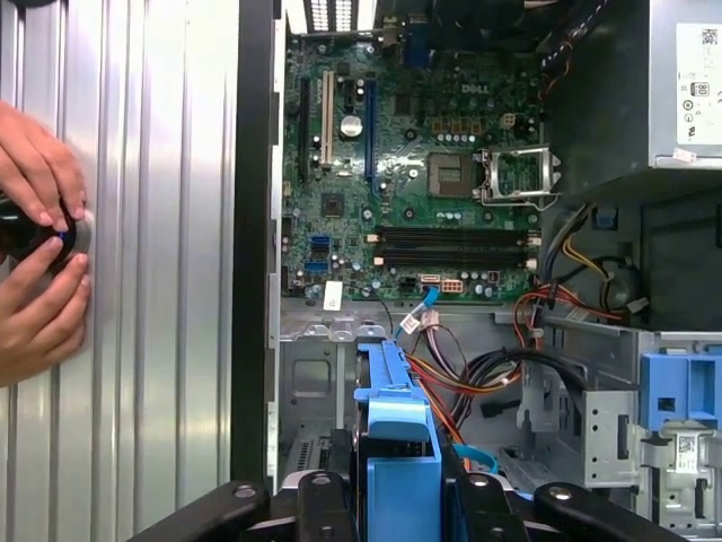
Q1. is the disk at (x=394, y=434) nearer to camera compared to the spot at pixel (x=65, y=305)
Write 1 for yes and 0 for no.
A1. 1

Q2. Which is more close to camera, the spot at pixel (x=306, y=480) or the spot at pixel (x=69, y=304)?
A2. The spot at pixel (x=306, y=480).

Q3. Which is closest to the camera between the spot at pixel (x=681, y=398) and the spot at pixel (x=393, y=18)?
A3. The spot at pixel (x=681, y=398).

